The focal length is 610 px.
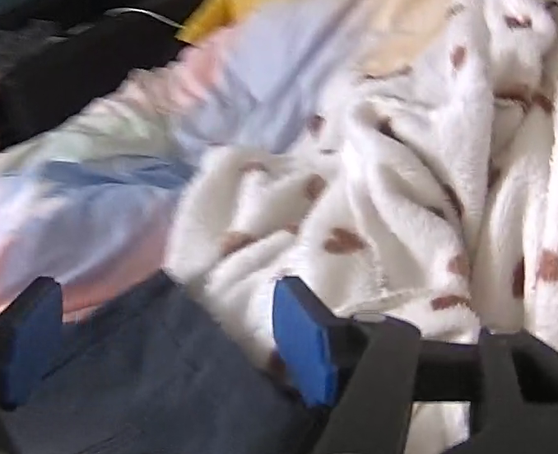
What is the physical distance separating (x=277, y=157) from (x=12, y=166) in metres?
0.283

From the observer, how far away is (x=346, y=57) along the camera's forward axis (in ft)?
1.683

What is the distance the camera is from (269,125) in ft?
1.813

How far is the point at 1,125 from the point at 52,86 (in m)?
0.256

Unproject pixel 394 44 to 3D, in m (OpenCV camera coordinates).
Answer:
(0.098, -0.145, 0.485)

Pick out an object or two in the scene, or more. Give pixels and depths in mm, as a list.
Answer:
- heart-print blanket (428, 190): 319 mm

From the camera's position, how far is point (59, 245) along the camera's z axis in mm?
441

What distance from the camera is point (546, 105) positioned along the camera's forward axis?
0.330m

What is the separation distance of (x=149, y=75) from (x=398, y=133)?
0.528m

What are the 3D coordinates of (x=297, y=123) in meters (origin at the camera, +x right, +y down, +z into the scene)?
(0.017, -0.089, 0.530)

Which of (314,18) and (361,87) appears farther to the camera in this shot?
(314,18)

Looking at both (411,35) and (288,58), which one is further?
(288,58)

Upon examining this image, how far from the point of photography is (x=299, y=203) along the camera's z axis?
0.428 meters

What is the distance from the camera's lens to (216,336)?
0.342 m

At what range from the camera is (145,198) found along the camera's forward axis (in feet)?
1.534

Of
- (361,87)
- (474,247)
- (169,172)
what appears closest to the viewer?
(474,247)

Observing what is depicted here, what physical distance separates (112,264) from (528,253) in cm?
28.9

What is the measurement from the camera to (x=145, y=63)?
107.3cm
